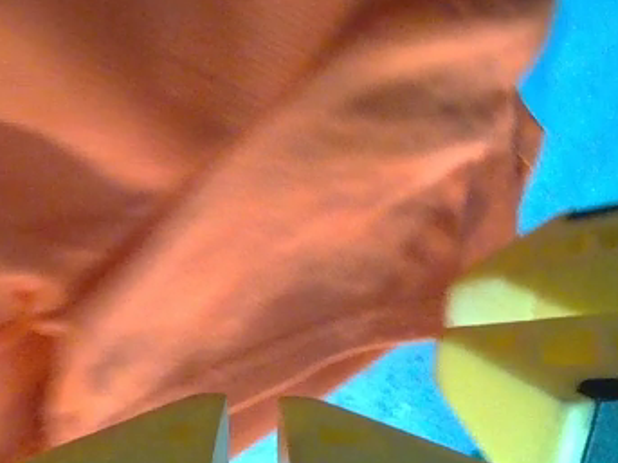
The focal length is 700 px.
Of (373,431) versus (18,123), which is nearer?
(373,431)

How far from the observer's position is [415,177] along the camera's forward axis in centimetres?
23.0

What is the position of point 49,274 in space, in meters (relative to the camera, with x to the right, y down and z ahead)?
(-0.056, 0.009, 0.147)

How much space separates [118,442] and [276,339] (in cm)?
14.5

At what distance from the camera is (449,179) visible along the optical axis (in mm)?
245

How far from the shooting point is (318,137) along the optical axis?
186 mm

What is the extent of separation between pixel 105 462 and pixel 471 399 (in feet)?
0.33

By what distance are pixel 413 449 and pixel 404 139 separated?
0.489ft

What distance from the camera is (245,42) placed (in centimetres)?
15.6

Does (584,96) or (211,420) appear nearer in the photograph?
(211,420)

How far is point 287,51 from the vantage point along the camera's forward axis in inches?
6.51

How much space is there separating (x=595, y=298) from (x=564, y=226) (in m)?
0.02

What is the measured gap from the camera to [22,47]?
0.408ft

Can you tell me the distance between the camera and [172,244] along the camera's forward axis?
16.3 cm

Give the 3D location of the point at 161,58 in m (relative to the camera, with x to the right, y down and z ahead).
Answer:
(-0.031, -0.036, 0.143)

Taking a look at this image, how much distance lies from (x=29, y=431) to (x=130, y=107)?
3.09 inches

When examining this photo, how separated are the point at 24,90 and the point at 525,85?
0.673 feet

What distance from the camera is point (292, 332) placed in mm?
224

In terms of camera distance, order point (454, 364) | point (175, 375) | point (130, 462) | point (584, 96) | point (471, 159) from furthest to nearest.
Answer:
1. point (584, 96)
2. point (471, 159)
3. point (175, 375)
4. point (454, 364)
5. point (130, 462)

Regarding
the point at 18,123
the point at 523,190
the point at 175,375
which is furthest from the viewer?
the point at 523,190

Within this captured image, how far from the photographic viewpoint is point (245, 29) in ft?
0.51

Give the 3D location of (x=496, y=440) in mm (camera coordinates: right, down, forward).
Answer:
(37, 42, 149)

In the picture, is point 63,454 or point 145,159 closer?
point 63,454
